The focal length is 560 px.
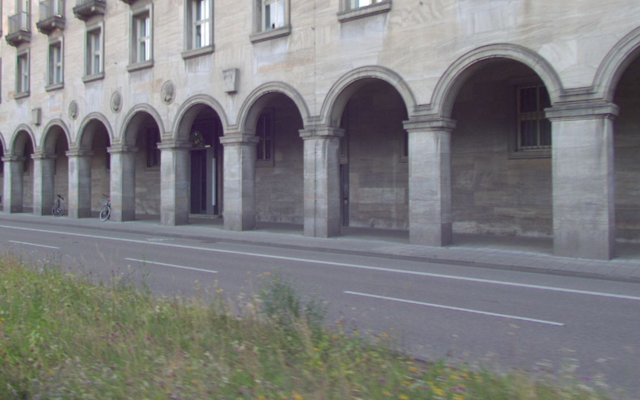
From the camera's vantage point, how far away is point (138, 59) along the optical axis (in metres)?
23.3

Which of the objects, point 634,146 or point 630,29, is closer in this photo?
point 630,29

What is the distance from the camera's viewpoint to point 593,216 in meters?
13.1

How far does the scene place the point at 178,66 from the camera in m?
21.3

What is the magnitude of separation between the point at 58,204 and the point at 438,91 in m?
26.8

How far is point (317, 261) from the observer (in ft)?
43.8

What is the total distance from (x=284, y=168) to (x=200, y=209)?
5778 mm

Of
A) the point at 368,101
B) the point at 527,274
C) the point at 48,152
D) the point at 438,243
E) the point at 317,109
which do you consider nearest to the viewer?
the point at 527,274

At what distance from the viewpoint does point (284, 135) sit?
893 inches

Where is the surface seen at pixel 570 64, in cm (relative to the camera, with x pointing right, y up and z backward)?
(560, 298, -1323)

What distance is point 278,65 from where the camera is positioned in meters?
18.3

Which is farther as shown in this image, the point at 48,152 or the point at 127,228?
the point at 48,152

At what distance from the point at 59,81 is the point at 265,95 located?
1499 cm

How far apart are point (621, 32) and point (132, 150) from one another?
60.8 ft

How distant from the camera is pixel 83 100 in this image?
1001 inches

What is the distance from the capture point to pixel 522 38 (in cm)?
1380

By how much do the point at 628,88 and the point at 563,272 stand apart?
6.64m

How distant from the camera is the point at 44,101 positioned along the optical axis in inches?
1092

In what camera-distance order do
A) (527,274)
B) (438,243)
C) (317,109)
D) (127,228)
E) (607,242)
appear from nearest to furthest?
(527,274), (607,242), (438,243), (317,109), (127,228)

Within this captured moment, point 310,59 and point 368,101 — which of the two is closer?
point 310,59

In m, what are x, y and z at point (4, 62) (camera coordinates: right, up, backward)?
(-18.20, 7.67, -30.48)

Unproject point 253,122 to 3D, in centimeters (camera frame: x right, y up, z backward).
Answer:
(-235, 264, -1962)

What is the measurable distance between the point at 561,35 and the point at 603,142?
252cm
